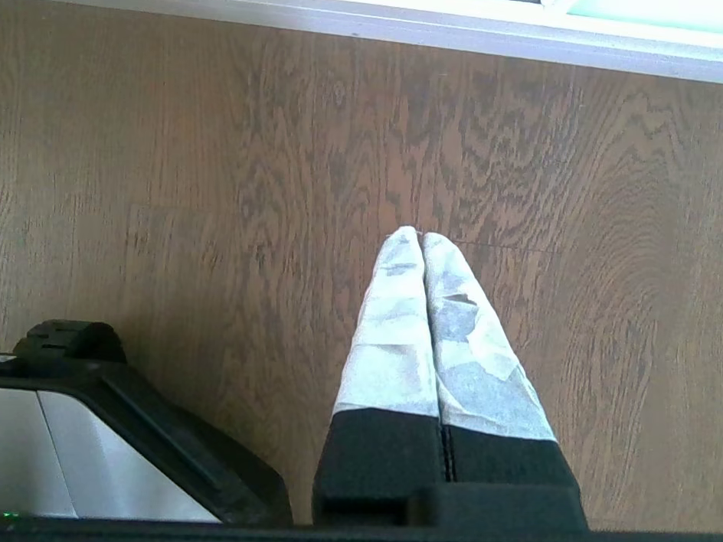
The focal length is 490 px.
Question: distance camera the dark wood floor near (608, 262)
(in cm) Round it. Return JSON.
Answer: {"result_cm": 57}

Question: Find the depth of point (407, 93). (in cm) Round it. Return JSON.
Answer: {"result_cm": 56}

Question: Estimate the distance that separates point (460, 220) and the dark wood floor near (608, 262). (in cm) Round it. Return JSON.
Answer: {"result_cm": 18}

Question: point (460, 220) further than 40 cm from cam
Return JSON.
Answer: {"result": true}

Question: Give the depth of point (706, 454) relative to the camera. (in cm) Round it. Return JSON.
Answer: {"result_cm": 59}

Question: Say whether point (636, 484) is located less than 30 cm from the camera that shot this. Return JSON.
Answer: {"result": false}

